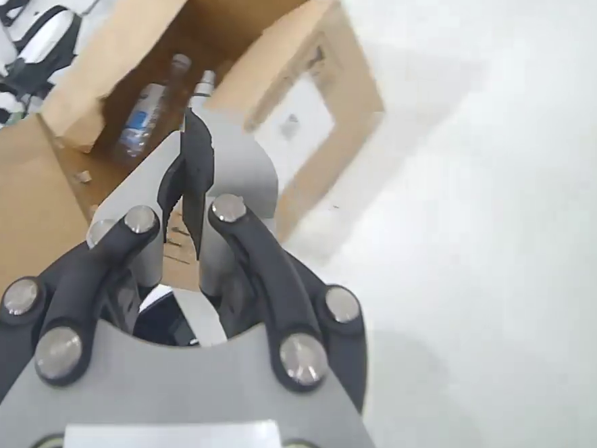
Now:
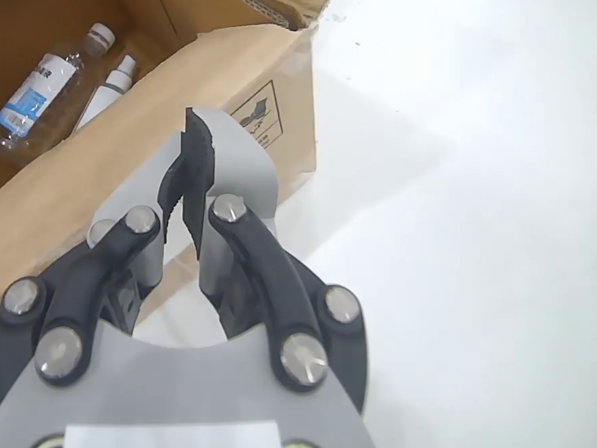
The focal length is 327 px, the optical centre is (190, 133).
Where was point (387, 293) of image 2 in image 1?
[438, 277]
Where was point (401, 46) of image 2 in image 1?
[479, 44]
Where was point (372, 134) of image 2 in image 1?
[440, 133]
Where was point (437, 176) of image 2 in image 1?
[502, 173]
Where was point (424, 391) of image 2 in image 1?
[462, 364]
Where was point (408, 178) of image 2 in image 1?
[471, 174]
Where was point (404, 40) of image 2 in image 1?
[484, 37]
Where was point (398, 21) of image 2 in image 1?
[478, 18]
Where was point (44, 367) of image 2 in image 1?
on the gripper
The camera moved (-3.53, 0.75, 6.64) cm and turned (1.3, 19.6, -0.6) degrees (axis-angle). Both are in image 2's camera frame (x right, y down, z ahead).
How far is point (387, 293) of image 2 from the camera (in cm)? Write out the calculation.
Same point in image 1: (438, 277)
Lens distortion: too large to triangulate
Estimated depth ≈ 20.7 cm
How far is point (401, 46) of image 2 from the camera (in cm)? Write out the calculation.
Same point in image 1: (479, 44)
Lens distortion: too large to triangulate
Estimated depth ≈ 28.4 cm
